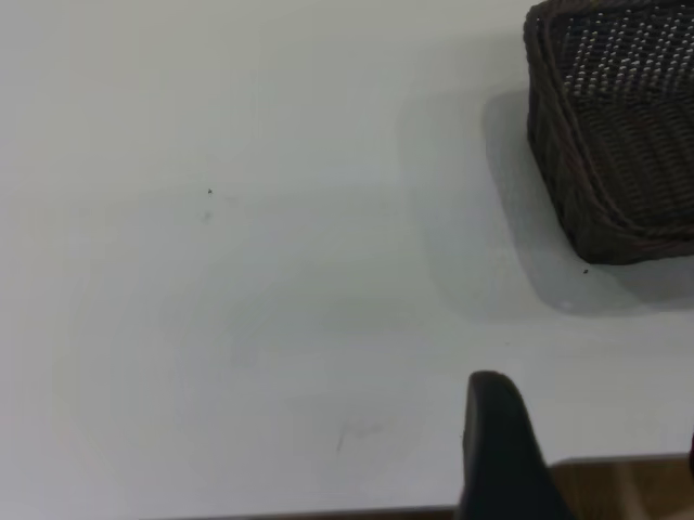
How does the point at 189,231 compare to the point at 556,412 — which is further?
the point at 189,231

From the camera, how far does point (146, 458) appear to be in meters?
0.409

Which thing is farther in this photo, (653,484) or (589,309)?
(589,309)

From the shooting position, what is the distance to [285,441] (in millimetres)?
414

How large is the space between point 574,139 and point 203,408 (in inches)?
11.20

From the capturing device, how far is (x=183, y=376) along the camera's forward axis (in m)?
0.433

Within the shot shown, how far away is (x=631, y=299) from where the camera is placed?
1.516ft

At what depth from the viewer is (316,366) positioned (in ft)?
1.433

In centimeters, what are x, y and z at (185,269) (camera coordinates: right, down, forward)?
(-11.9, 0.1, 46.9)

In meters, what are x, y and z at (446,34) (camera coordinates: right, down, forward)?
(0.079, -0.203, 0.578)

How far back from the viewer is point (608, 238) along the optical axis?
0.390m

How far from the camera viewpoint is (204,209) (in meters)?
0.492

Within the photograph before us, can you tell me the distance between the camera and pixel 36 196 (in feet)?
1.623

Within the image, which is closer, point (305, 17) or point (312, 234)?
point (312, 234)

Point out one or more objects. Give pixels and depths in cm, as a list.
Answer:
- basket [618, 141]: 50.8 cm

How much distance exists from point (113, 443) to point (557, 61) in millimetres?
399

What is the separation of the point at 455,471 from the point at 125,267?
0.863ft

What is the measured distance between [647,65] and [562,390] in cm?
25.8
